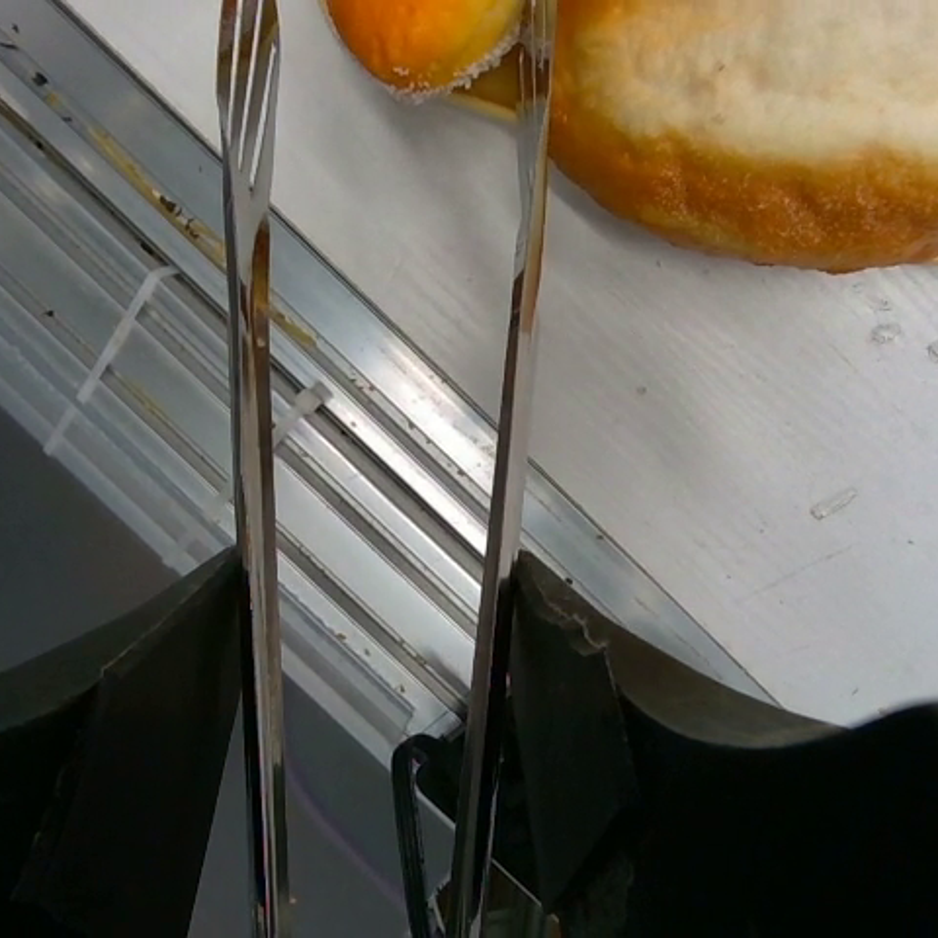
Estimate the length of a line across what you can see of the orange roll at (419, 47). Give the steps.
Physical size ≈ 3.8 cm
Opposite edges: (346, 47), (511, 47)
Size in the image = 511 − 346 = 165 px
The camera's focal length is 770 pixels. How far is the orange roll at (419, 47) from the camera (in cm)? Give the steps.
Depth = focal length × physical size ÷ size in the image = 770 × 3.8 ÷ 165 = 17.7 cm
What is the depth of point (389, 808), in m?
0.324
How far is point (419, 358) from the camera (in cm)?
26.0
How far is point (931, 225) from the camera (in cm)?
15.5
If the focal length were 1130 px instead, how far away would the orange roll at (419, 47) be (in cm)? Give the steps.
Depth = focal length × physical size ÷ size in the image = 1130 × 3.8 ÷ 165 = 26.0 cm
